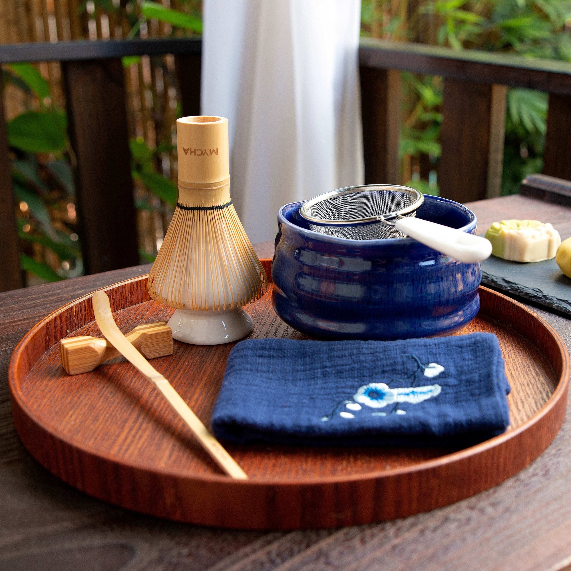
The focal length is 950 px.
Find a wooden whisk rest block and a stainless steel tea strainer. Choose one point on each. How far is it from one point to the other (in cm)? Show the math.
Wooden whisk rest block: pixel (105, 351), depth ~ 54.2 cm
Stainless steel tea strainer: pixel (388, 220), depth ~ 56.0 cm
Offset across the image ~ 18.0 cm
Depth offset = 56.0 - 54.2 = 1.8 cm
Distance = sqrt(offset across the image**2 + depth offset**2) = sqrt(18.0**2 + 1.8**2) = 18.1 cm
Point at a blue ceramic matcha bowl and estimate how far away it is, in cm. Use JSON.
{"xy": [373, 279], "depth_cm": 51.6}
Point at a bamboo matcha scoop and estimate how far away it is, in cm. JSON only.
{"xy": [162, 386], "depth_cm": 49.9}
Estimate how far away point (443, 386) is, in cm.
48.6
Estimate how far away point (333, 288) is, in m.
0.523
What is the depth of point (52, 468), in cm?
46.7
